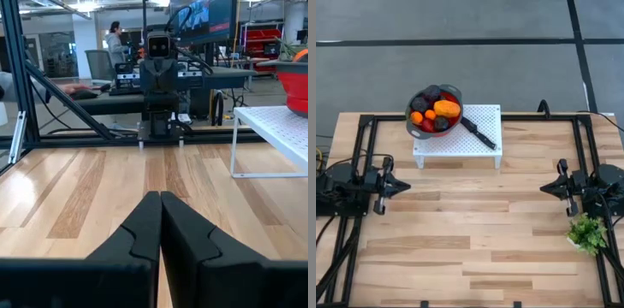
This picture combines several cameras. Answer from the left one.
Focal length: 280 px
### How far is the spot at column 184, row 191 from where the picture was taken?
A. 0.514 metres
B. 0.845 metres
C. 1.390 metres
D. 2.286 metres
A

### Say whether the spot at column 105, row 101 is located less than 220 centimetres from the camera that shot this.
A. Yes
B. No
A

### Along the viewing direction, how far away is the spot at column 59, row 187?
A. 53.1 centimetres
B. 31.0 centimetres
A

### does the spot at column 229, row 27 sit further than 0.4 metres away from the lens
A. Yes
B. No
A

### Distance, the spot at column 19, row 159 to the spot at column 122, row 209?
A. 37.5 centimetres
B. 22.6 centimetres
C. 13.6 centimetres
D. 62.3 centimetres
A

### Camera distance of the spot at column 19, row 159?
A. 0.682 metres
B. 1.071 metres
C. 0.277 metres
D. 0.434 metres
A

